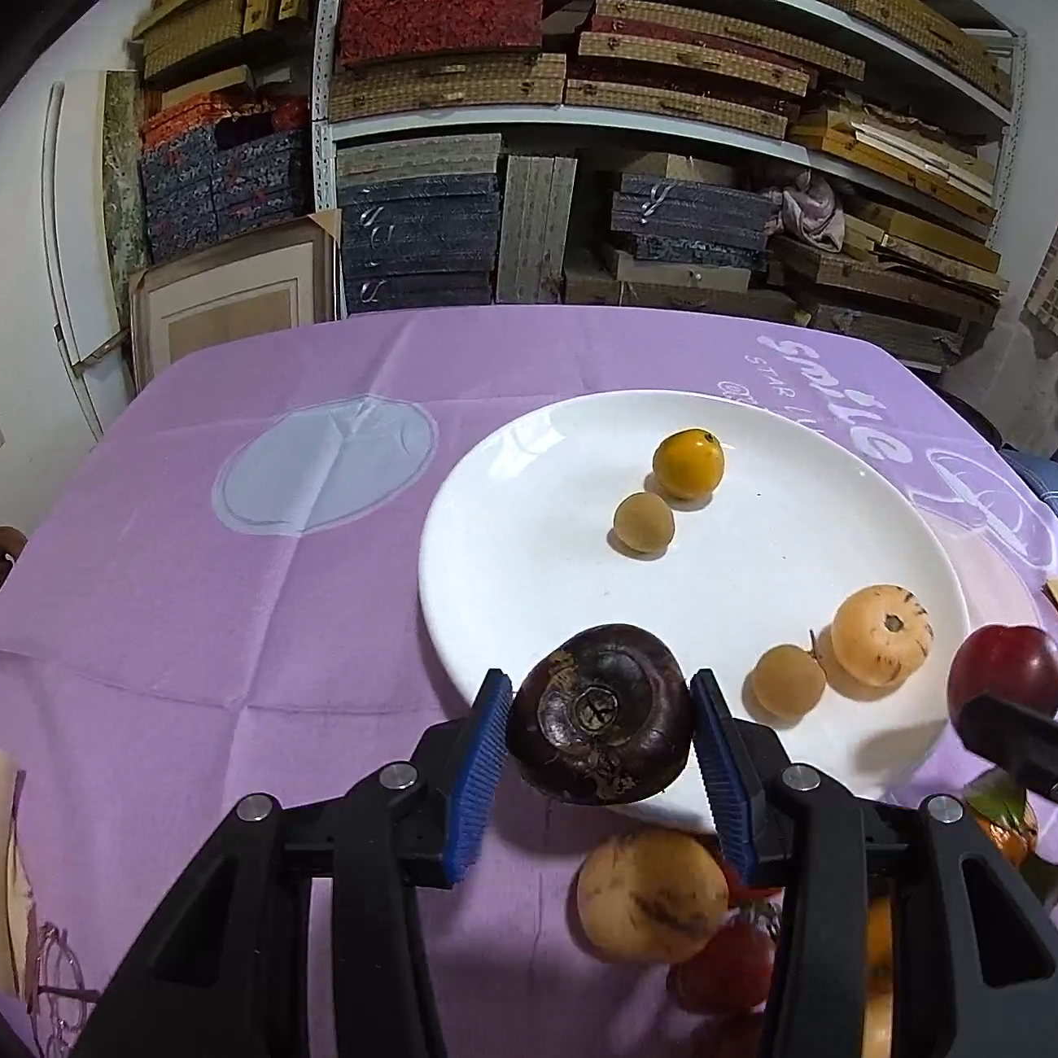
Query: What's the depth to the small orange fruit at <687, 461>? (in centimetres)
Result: 25.0
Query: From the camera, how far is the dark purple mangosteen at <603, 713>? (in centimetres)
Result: 10.8
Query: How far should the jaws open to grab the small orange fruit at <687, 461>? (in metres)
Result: 0.039
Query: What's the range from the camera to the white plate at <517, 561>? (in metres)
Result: 0.228
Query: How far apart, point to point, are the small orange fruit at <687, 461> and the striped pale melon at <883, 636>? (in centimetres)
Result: 12.9
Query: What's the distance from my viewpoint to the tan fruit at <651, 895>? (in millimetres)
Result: 110
